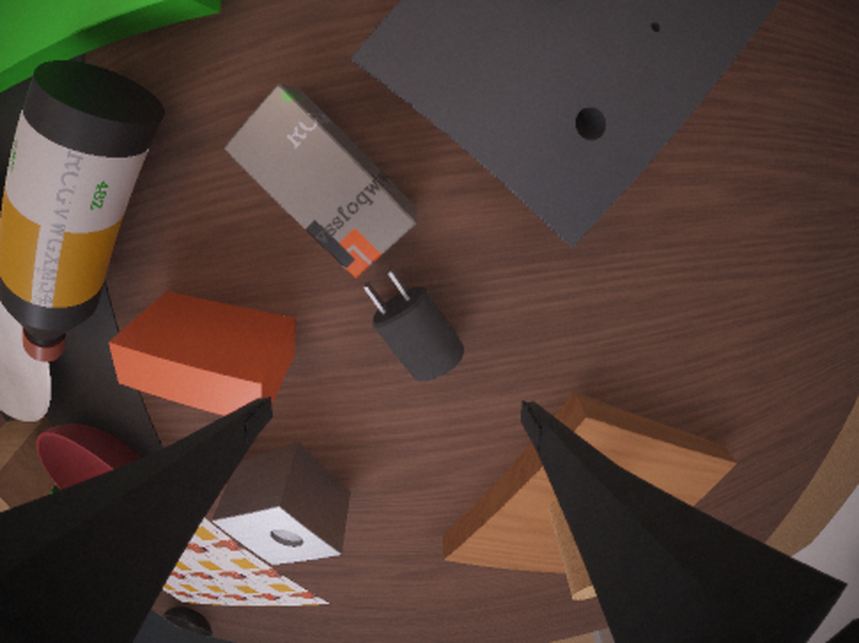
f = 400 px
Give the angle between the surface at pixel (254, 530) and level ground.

0°

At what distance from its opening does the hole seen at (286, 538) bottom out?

5 mm

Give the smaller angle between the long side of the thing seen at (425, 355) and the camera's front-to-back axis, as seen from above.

28°

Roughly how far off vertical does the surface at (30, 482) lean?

0°

